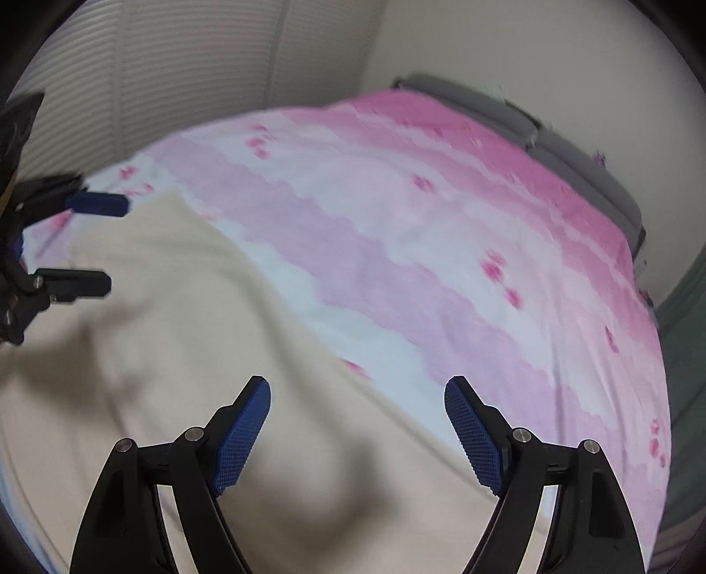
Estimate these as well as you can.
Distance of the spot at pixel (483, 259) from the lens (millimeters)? It's roughly 390 millimeters from the lens.
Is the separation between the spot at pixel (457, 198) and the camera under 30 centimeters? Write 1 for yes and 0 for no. 0
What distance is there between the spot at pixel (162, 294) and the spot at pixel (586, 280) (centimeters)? About 83.0 centimeters, straight-line.
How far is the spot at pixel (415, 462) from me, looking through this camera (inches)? Depth: 8.1 inches.
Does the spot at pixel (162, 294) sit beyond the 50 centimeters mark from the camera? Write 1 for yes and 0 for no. 0
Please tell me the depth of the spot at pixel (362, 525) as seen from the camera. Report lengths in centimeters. 17.3 centimeters, roughly.
